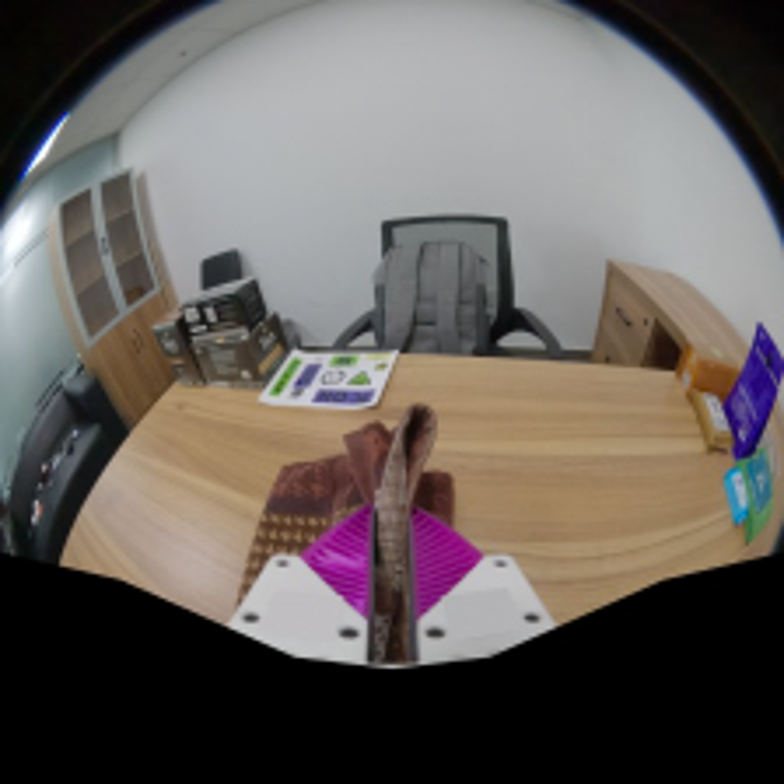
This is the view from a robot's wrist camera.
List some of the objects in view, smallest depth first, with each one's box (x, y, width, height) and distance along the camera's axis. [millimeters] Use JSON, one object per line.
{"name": "white printed sheet", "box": [259, 350, 140, 60], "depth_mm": 476}
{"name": "gray backpack", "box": [371, 242, 119, 112], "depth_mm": 814}
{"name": "black office chair", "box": [332, 214, 232, 146], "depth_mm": 839}
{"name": "black office chair", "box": [200, 248, 42, 42], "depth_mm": 1589}

